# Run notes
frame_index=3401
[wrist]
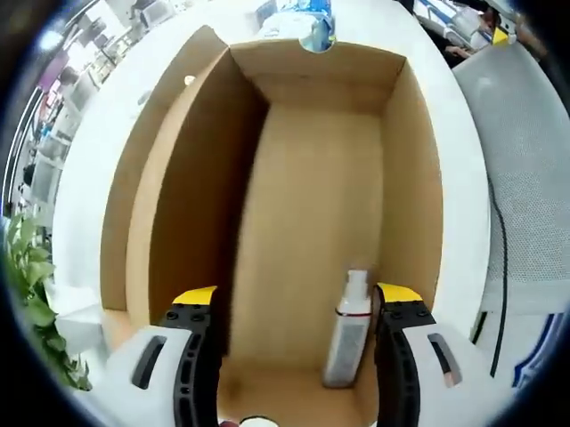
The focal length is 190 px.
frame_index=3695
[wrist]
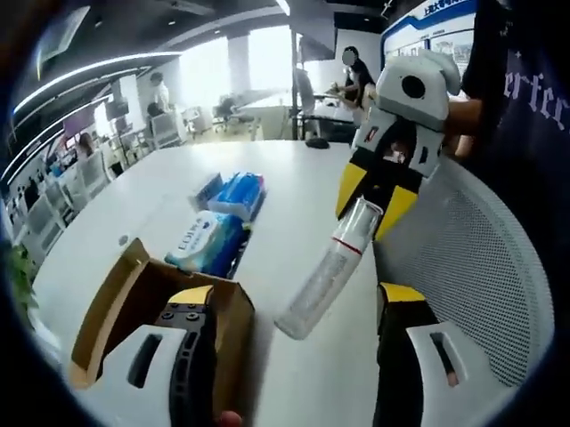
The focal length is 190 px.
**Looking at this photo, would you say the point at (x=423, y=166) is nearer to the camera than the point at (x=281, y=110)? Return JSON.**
{"result": true}

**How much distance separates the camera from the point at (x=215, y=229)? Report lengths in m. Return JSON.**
{"result_m": 0.292}

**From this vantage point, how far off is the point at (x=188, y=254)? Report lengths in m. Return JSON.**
{"result_m": 0.251}

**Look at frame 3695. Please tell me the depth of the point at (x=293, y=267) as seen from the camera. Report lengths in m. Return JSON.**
{"result_m": 0.309}

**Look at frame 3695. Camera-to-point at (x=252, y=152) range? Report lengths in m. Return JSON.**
{"result_m": 0.733}

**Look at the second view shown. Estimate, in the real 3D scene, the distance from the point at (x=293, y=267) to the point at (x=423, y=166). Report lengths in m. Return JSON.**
{"result_m": 0.251}

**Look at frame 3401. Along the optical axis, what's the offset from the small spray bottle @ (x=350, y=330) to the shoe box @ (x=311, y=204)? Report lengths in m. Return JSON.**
{"result_m": 0.051}

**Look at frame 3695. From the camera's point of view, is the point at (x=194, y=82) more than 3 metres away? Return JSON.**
{"result": true}

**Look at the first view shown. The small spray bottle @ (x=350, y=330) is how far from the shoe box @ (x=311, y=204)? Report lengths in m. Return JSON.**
{"result_m": 0.113}

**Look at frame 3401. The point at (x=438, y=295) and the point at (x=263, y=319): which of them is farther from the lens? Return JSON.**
{"result": "point at (x=263, y=319)"}

